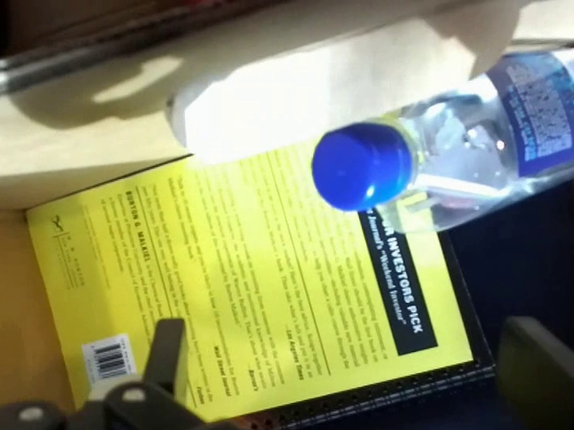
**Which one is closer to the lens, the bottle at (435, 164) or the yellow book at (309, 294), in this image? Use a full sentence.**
Weighing the bottle at (435, 164) against the yellow book at (309, 294) for camera distance, the nearer is the bottle.

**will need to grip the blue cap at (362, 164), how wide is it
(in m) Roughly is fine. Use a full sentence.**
To fit around the blue cap at (362, 164), the fingers should spread 0.03 meters.

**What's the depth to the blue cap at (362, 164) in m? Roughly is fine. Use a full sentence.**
The image puts the blue cap at (362, 164) at a depth of 0.19 meters.

